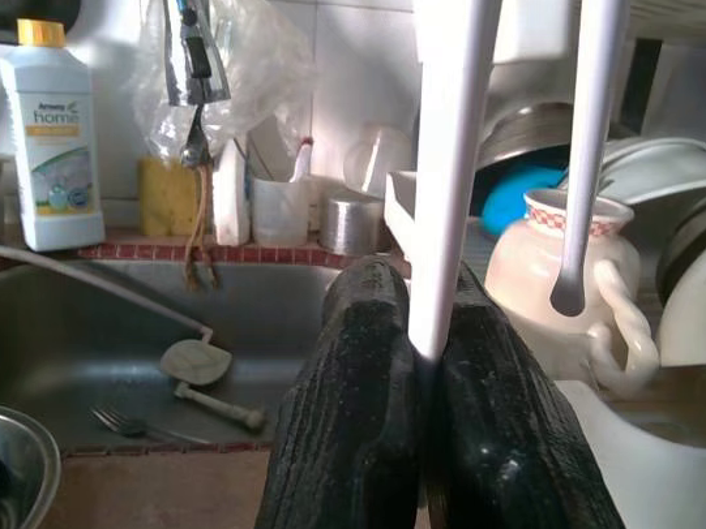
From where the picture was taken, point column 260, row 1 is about 512 mm away.
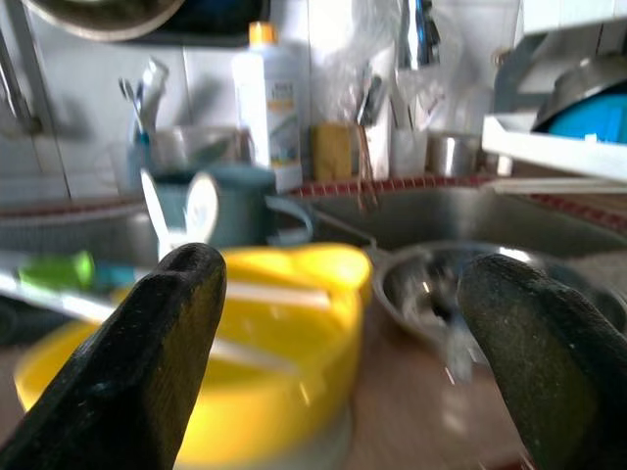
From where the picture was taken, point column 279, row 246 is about 240 mm away.
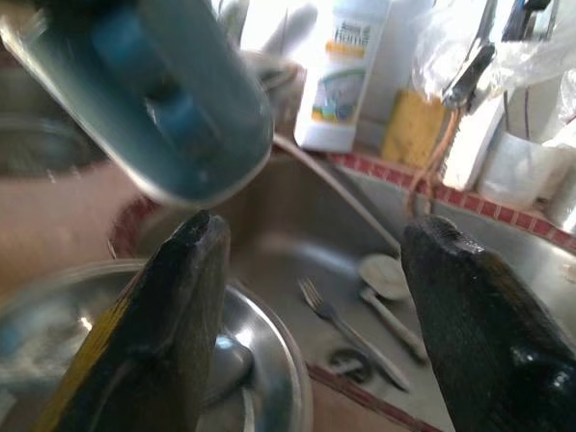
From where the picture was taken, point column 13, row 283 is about 226 mm away.
